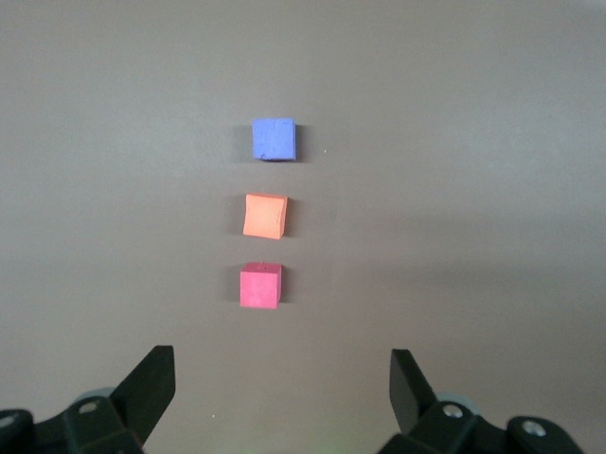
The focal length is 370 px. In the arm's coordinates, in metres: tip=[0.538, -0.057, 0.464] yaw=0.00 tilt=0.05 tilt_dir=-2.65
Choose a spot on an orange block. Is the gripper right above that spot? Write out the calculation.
Orange block: at (266, 208)
Where the gripper would land: (311, 237)
Error right in the picture ≈ -0.067 m
Error up in the picture ≈ 0.053 m
Picture right, in the arm's axes = (cos(yaw), sin(yaw)) = (cos(0.00), sin(0.00)) = (1.000, 0.000)
Picture up, in the arm's axes = (-sin(yaw), cos(yaw)) = (0.000, 1.000)
Move = error right * picture right + error up * picture up = -0.067 * (1.000, 0.000) + 0.053 * (0.000, 1.000) = (-0.067, 0.053) m
Target = tip + move = (0.538, -0.057) + (-0.067, 0.053) = (0.471, -0.004) m
Distance to move = sqrt((-0.067)^2 + 0.053^2) = 0.085 m
Lined up (within 0.02 m)? 0.085 >= 0.02, so no
